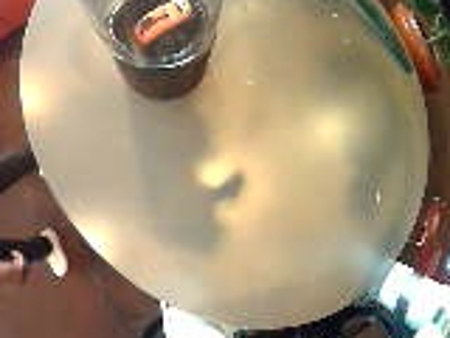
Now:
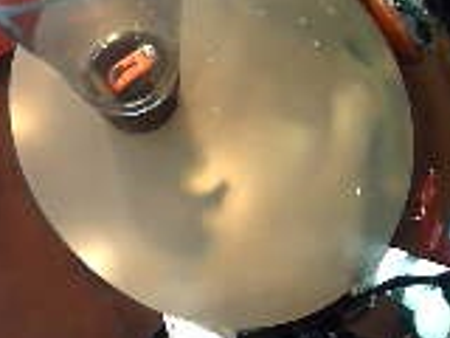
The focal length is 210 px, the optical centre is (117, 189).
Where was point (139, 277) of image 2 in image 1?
[141, 262]
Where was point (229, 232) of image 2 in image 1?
[242, 225]
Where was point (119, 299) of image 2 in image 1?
[112, 279]
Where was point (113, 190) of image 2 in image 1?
[124, 165]
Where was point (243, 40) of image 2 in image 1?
[275, 28]
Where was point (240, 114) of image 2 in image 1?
[267, 100]
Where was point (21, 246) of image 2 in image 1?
[17, 222]
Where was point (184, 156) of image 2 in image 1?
[204, 136]
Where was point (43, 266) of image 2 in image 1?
hidden
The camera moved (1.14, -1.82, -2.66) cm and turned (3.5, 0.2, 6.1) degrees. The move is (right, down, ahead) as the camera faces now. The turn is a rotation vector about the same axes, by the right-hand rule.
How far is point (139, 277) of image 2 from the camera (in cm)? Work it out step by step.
Match in image 1: (141, 262)
Lens distortion: small
Without the rotation = (141, 262) rotated by (-3.5, -0.2, -6.1) degrees = (149, 274)
Shift in x = 149 - 139 = 10 px
Pixels from centre = 149 - 117 = 32 px
Depth = (focal length × move right - pixels from centre × move ahead) / shift = (210 × 1.14 - 32 × (-2.66)) / 10 = (239.4 - (-85.12)) / 10 = 324.52 / 10 = 32.5 cm
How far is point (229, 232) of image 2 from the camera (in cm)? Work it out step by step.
Match in image 1: (242, 225)
Lens distortion: too large to triangulate
Depth ≈ 28.4 cm
